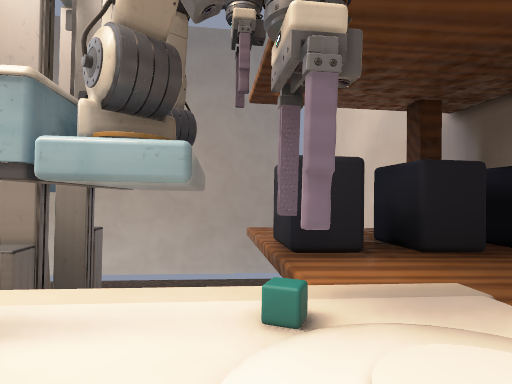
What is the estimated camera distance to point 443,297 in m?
0.33

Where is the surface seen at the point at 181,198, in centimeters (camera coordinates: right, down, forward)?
(-107.5, 9.4, 478.7)

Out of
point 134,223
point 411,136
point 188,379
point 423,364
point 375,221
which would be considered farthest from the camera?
point 134,223

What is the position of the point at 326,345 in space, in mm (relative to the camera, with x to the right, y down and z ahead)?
(37, 80, 173)

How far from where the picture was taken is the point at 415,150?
3.505 feet

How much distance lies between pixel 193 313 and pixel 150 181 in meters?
0.17

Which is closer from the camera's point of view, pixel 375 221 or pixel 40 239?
pixel 40 239

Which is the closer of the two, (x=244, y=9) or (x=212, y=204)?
(x=244, y=9)

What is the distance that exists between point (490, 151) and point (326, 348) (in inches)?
44.91

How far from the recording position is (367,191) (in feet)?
6.18

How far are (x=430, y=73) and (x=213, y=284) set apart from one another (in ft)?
12.57

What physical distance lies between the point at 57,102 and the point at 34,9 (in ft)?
0.61

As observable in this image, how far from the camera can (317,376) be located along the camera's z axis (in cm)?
14.2

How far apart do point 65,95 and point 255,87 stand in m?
0.60

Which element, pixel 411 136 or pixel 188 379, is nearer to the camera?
pixel 188 379

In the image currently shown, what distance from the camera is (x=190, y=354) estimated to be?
199 millimetres

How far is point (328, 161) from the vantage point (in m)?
0.21

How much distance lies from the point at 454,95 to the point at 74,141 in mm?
1053

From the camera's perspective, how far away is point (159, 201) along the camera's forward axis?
4748mm

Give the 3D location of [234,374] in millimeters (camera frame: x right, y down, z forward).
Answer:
(-10, 86, 157)

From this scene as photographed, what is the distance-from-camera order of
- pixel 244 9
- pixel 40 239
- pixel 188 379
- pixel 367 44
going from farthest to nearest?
pixel 367 44 > pixel 244 9 > pixel 40 239 > pixel 188 379

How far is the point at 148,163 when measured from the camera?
372 mm

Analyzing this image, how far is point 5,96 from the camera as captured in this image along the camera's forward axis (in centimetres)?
36.7
